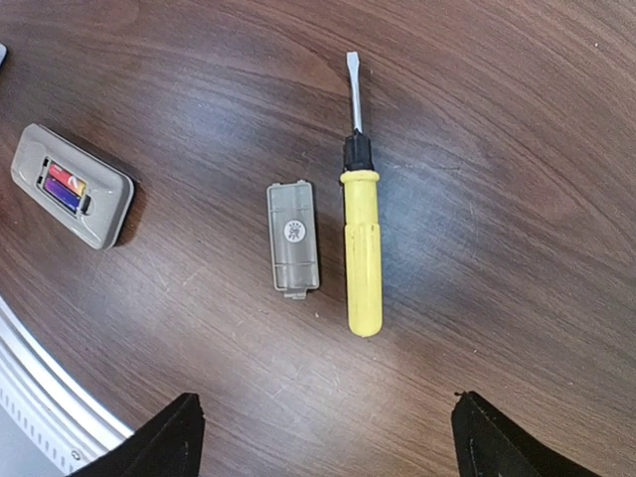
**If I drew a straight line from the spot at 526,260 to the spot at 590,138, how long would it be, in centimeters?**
about 9.3 centimeters

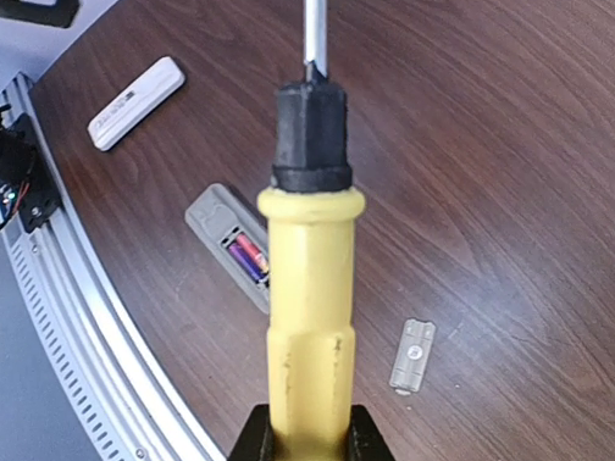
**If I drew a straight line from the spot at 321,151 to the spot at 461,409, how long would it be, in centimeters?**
about 30.3 centimeters

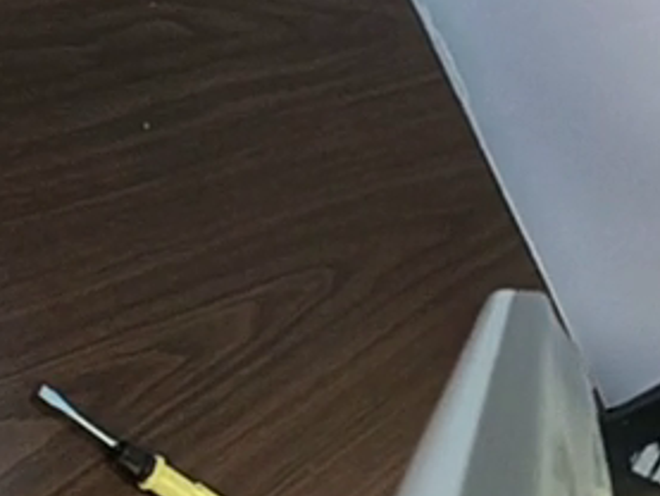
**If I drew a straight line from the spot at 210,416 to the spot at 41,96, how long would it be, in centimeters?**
about 19.9 centimeters

